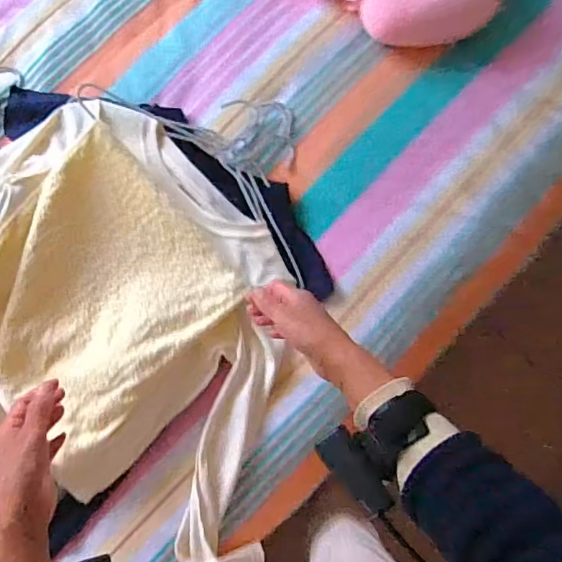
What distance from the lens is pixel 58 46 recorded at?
759 millimetres

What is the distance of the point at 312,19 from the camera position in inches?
31.66

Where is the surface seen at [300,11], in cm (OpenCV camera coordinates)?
(2.5, -42.0, 80.4)

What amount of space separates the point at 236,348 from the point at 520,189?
1.597 feet

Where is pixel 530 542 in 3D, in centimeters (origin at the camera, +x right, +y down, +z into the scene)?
(14.6, 15.6, 33.2)

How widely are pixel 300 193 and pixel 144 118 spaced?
253mm

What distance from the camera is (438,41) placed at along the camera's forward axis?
0.795m

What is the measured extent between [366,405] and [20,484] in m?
0.285

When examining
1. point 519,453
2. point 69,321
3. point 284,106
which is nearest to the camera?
point 69,321

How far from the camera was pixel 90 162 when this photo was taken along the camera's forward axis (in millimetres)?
656

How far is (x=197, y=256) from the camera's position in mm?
686

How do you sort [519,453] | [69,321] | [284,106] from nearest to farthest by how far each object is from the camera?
[69,321] → [519,453] → [284,106]

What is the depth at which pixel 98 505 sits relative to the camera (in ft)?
2.057

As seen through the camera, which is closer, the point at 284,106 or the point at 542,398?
the point at 542,398

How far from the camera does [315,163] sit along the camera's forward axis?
77.3 centimetres

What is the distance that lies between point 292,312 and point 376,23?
21.37 inches

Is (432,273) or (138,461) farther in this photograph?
(432,273)

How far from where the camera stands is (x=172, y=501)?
65.4 centimetres

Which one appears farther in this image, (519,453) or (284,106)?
(284,106)

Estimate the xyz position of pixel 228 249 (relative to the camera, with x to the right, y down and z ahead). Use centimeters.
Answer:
(-7.6, -4.4, 70.6)

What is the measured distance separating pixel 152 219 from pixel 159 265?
0.209 ft

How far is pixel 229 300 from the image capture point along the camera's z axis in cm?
67.8

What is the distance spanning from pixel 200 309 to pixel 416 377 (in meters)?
0.347
